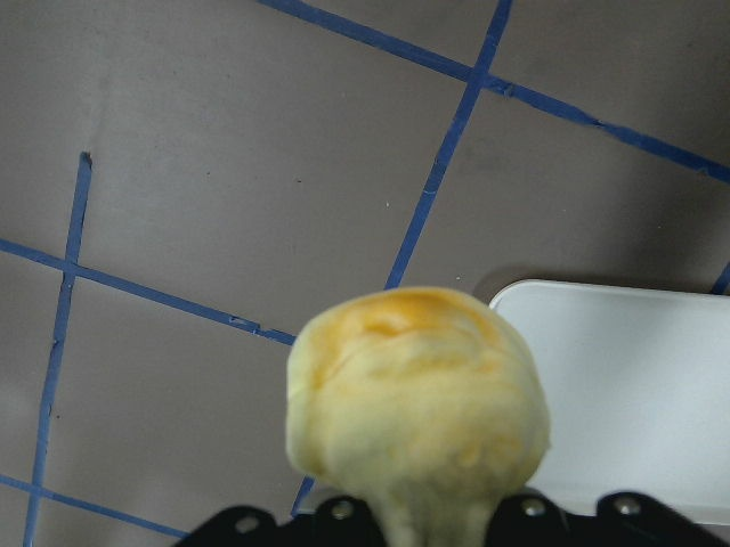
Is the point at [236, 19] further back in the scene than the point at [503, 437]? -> yes
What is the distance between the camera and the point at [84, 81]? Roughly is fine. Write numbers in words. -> fifteen inches
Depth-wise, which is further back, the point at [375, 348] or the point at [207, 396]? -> the point at [207, 396]
